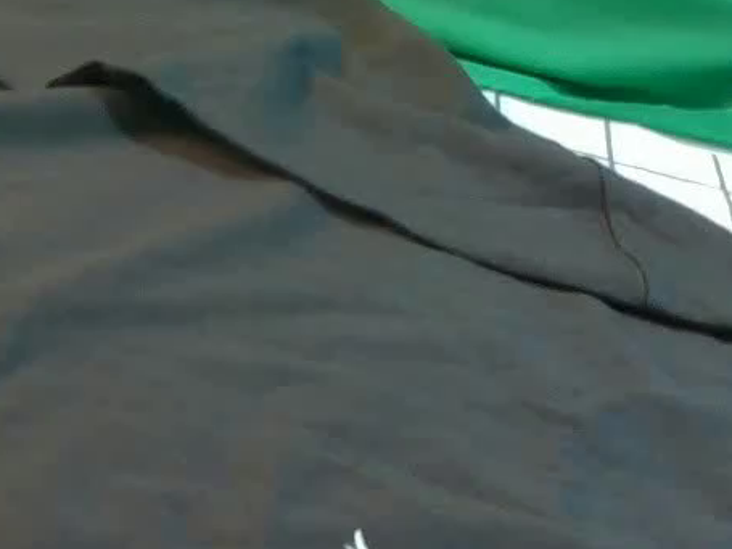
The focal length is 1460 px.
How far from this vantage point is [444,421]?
0.416m

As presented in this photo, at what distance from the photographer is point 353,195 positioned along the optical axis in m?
0.519

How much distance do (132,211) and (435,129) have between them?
15.3 centimetres

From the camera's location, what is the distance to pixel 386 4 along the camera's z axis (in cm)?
65.4

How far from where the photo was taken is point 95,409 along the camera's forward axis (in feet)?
1.233

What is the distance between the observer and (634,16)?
0.652 metres

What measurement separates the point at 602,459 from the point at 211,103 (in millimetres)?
204

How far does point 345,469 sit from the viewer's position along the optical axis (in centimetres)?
38.3

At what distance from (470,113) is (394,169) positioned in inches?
2.57

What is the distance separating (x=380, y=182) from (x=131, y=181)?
9.6 cm

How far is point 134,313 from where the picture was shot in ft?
1.379

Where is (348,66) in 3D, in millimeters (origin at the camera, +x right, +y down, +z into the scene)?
(-8, -86, 615)

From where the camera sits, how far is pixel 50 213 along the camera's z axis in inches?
17.86

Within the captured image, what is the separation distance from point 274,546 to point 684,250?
26.1 centimetres

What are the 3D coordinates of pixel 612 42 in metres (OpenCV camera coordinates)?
(0.106, -0.100, 0.654)

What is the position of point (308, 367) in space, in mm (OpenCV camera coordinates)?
(-17, 27, 420)

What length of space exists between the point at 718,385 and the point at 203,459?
18.8 cm

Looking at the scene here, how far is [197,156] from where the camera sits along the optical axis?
51.6 centimetres
